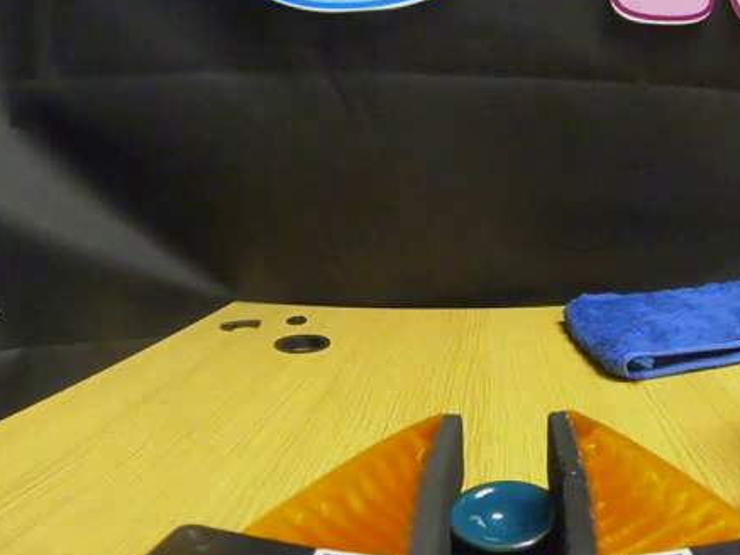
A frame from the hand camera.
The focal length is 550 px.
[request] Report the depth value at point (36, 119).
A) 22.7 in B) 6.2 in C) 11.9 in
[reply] A) 22.7 in
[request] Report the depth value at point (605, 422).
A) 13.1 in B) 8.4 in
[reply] A) 13.1 in
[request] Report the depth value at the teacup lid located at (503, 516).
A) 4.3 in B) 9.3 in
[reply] A) 4.3 in
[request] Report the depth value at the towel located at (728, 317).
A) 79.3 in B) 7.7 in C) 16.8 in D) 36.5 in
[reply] C) 16.8 in
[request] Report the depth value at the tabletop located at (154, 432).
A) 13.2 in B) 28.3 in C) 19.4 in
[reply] A) 13.2 in
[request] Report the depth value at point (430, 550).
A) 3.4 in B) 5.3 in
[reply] A) 3.4 in
